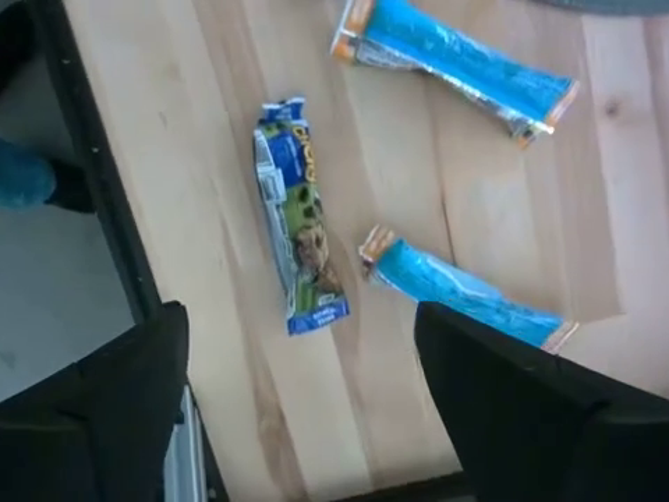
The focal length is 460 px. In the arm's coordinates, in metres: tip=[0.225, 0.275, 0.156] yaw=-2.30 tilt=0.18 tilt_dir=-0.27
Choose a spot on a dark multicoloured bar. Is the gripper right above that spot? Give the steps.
Dark multicoloured bar: at (298, 239)
Going straight down, the gripper lands at: (310, 230)
Gap right in the picture ≈ -0.007 m
Gap up in the picture ≈ -0.005 m
Picture right, in the arm's axes = (cos(yaw), sin(yaw)) = (cos(-2.30), sin(-2.30)) = (-0.666, -0.746)
Picture up, in the arm's axes = (-sin(yaw), cos(yaw)) = (0.746, -0.666)
Move = gap right * picture right + gap up * picture up = -0.007 * (-0.666, -0.746) + (-0.005) * (0.746, -0.666) = (0.001, 0.009) m
Goal = tip + move = (0.225, 0.275) + (0.001, 0.009) = (0.226, 0.284) m
Length of the move = sqrt(0.001^2 + 0.009^2) = 0.009 m
Lined up (within 0.02 m)? 0.009 < 0.02, so yes
